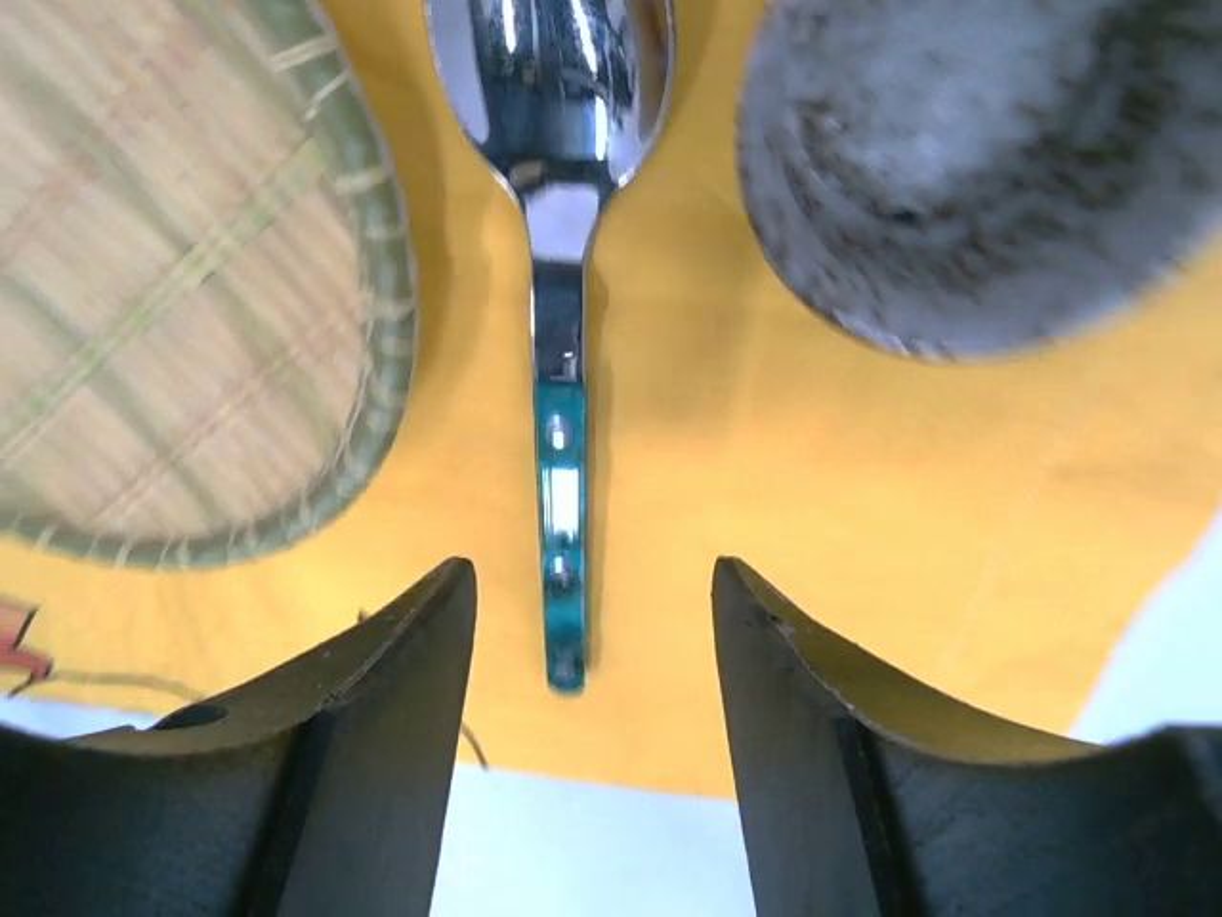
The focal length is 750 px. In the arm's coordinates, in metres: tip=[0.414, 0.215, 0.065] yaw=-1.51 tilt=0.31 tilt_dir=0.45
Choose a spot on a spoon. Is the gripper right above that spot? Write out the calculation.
Spoon: at (554, 478)
Going straight down, the gripper lands at: (615, 445)
Gap right in the image: about -0.014 m
Gap up in the image: about -0.005 m
Image right, in the arm's axes = (cos(yaw), sin(yaw)) = (cos(-1.51), sin(-1.51)) = (0.061, -0.998)
Image up, in the arm's axes = (-sin(yaw), cos(yaw)) = (0.998, 0.061)
Move = gap right * image right + gap up * image up = -0.014 * (0.061, -0.998) + (-0.005) * (0.998, 0.061) = (-0.006, 0.014) m
Target = tip + move = (0.414, 0.215) + (-0.006, 0.014) = (0.408, 0.229) m
Distance to move = sqrt((-0.006)^2 + 0.014^2) = 0.015 m
Lined up (within 0.02 m)? 0.015 < 0.02, so yes
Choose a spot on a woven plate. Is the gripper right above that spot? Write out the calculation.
Woven plate: at (172, 287)
Going straight down, the gripper lands at: (615, 445)
Gap right in the image: about -0.100 m
Gap up in the image: about 0.039 m
Image right, in the arm's axes = (cos(yaw), sin(yaw)) = (cos(-1.51), sin(-1.51)) = (0.061, -0.998)
Image up, in the arm's axes = (-sin(yaw), cos(yaw)) = (0.998, 0.061)
Move = gap right * image right + gap up * image up = -0.100 * (0.061, -0.998) + 0.039 * (0.998, 0.061) = (0.033, 0.102) m
Target = tip + move = (0.414, 0.215) + (0.033, 0.102) = (0.447, 0.317) m
Distance to move = sqrt(0.033^2 + 0.102^2) = 0.107 m
Lined up (within 0.02 m)? 0.107 >= 0.02, so no
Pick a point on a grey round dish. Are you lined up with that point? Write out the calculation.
Grey round dish: at (974, 153)
Going straight down, the gripper lands at: (615, 445)
Gap right in the image: about 0.063 m
Gap up in the image: about 0.074 m
Image right, in the arm's axes = (cos(yaw), sin(yaw)) = (cos(-1.51), sin(-1.51)) = (0.061, -0.998)
Image up, in the arm's axes = (-sin(yaw), cos(yaw)) = (0.998, 0.061)
Move = gap right * image right + gap up * image up = 0.063 * (0.061, -0.998) + 0.074 * (0.998, 0.061) = (0.078, -0.058) m
Target = tip + move = (0.414, 0.215) + (0.078, -0.058) = (0.492, 0.157) m
Distance to move = sqrt(0.078^2 + (-0.058)^2) = 0.097 m
Lined up (within 0.02 m)? 0.097 >= 0.02, so no
